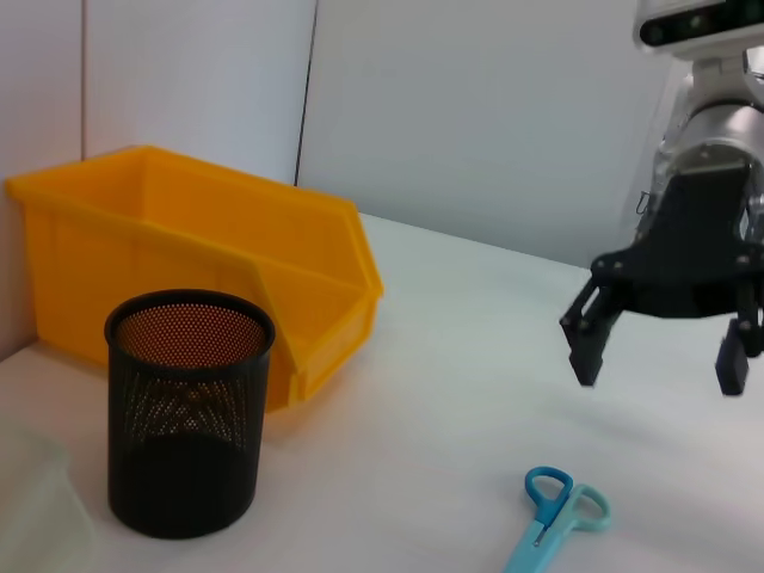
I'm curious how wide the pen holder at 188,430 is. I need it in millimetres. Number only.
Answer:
75
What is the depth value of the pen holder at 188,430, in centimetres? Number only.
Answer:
34.7
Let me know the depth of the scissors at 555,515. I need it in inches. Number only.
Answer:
16.7
